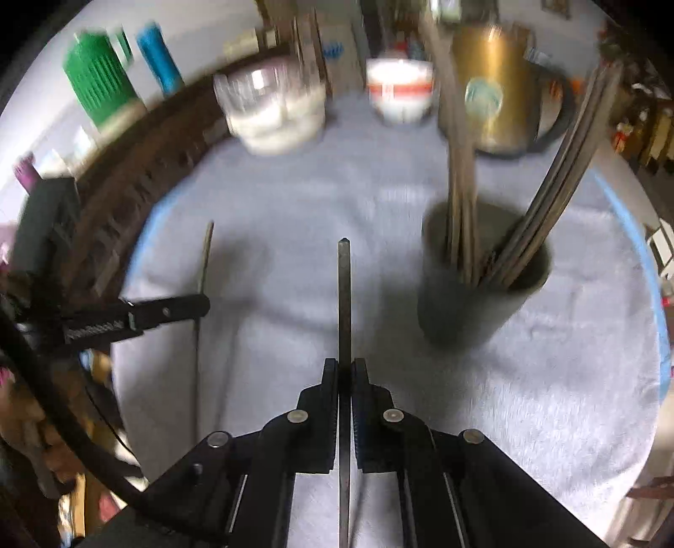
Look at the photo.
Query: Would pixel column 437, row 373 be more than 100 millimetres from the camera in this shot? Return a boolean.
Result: true
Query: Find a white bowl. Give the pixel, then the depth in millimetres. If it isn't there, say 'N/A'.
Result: column 400, row 102, 330 millimetres
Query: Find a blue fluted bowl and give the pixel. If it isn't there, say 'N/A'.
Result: N/A
